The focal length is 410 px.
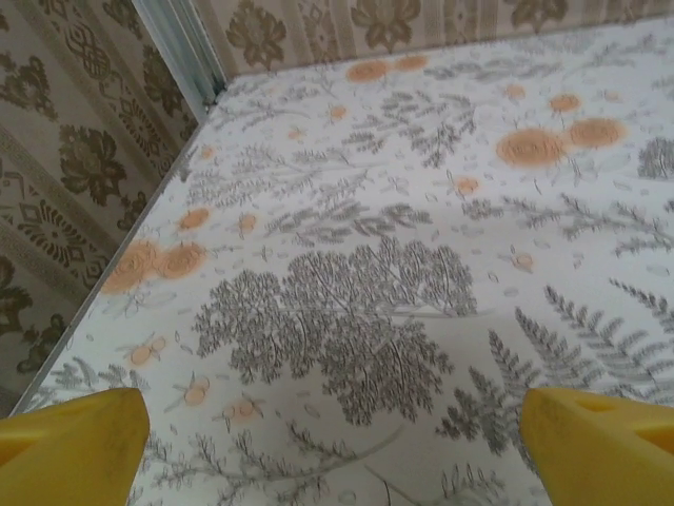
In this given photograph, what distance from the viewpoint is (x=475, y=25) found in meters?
0.39

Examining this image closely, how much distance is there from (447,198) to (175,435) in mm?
199

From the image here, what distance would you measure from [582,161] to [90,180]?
379 millimetres

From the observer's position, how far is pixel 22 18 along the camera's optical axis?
29.9 centimetres

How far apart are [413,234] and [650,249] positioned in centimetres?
11.8

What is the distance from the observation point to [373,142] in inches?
12.17

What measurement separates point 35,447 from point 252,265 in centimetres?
19.7

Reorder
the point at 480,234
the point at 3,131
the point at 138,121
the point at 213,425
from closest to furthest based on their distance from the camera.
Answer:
the point at 213,425, the point at 480,234, the point at 3,131, the point at 138,121

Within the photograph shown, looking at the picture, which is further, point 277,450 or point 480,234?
point 480,234

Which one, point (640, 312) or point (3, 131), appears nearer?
point (640, 312)

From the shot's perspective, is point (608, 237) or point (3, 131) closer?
point (608, 237)

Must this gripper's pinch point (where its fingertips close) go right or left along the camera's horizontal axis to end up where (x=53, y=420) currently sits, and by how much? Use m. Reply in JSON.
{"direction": "left", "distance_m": 0.052}

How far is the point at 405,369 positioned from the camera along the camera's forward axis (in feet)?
0.63

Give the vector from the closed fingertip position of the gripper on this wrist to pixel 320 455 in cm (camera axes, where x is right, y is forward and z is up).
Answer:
(-1.0, 8.2, -5.2)

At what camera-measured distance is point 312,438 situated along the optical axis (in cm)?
18.1

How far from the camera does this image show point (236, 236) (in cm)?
27.7

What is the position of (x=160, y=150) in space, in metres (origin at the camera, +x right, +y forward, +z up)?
(-0.191, 0.432, 0.109)

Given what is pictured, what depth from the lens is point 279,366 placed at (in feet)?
0.68

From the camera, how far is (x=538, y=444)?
0.297 feet

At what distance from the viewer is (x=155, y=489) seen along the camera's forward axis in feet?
0.60

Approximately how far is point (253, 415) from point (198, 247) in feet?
0.43

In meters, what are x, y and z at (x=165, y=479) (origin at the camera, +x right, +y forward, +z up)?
(-0.079, 0.184, -0.102)

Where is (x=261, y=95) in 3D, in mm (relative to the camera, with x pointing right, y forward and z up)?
(-77, 399, 154)

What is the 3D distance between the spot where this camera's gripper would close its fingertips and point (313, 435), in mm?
100

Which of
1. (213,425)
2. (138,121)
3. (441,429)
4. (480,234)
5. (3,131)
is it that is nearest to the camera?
(441,429)

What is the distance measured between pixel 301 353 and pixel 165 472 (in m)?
0.08

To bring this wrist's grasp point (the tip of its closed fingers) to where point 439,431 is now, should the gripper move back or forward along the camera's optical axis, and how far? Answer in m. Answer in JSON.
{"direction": "forward", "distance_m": 0.077}
